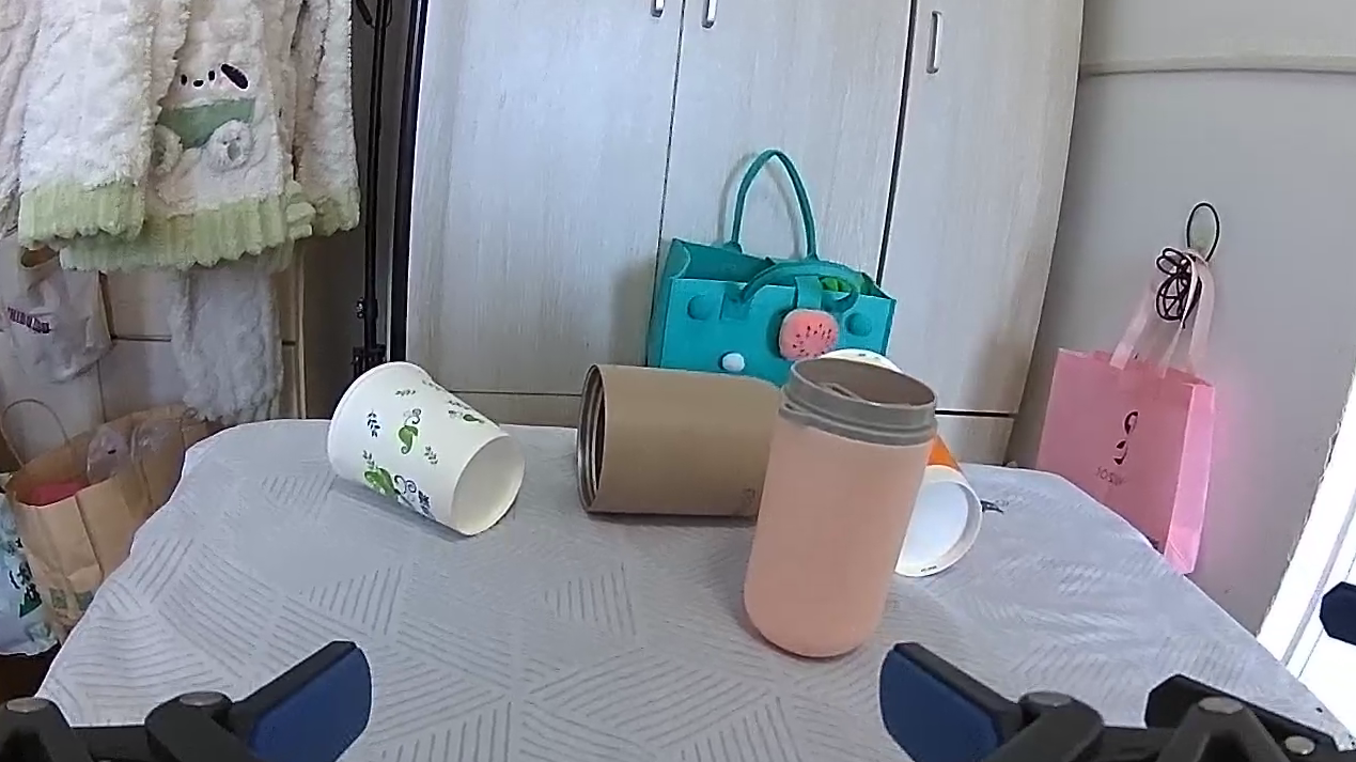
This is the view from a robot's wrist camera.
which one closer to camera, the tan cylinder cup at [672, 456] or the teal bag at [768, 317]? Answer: tan cylinder cup
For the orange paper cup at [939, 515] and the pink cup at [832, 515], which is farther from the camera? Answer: orange paper cup
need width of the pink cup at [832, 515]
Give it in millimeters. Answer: 59
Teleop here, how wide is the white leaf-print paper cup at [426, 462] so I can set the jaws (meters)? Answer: 0.058
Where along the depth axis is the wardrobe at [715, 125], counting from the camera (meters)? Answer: 1.019
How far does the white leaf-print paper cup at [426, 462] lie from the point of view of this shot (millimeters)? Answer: 358
